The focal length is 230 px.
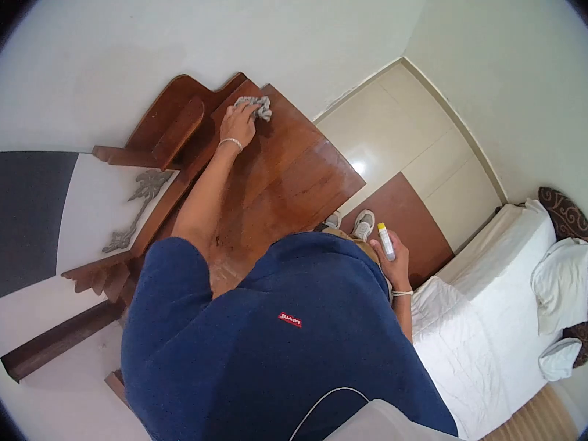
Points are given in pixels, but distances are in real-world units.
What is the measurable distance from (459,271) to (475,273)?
0.355ft

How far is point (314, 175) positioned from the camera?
67.5cm

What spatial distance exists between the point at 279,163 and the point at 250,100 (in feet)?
0.729

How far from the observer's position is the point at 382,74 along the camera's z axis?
1142 millimetres

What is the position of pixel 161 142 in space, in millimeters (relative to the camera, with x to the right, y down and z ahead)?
(-351, -207, 502)

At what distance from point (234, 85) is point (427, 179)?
1.208 metres

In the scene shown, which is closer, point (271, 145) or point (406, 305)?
point (406, 305)

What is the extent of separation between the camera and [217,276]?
2.589 feet

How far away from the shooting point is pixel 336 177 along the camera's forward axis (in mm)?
669

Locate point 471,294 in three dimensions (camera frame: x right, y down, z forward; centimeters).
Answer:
(80.5, 33.1, 75.5)

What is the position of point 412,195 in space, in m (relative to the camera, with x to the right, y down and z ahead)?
(0.730, -0.161, 1.264)

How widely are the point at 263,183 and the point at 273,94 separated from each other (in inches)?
11.86

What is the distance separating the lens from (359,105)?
121.9cm

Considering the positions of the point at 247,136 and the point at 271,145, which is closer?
the point at 247,136

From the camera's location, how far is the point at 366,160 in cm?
132.5

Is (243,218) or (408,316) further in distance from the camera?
(243,218)

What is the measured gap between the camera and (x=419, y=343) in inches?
32.29

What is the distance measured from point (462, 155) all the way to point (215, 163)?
1.441m

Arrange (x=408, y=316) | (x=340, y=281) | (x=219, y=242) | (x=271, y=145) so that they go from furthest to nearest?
(x=219, y=242) → (x=271, y=145) → (x=408, y=316) → (x=340, y=281)

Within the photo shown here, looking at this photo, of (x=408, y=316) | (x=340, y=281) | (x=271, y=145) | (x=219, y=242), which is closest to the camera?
(x=340, y=281)

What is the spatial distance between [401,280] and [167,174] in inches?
29.65

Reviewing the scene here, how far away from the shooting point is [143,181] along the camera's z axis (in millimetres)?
557

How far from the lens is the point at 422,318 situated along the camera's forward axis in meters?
0.880
